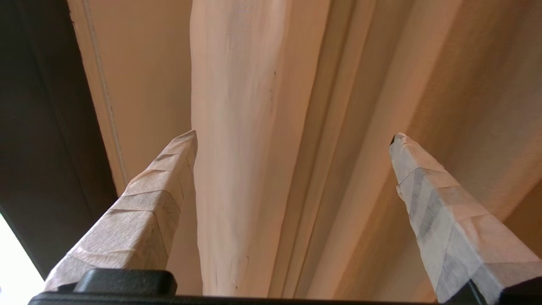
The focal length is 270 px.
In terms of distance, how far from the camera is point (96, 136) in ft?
1.168

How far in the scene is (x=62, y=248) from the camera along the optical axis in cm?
41.0

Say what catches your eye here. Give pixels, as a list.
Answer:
- curtains (237, 148)

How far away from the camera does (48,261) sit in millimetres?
408
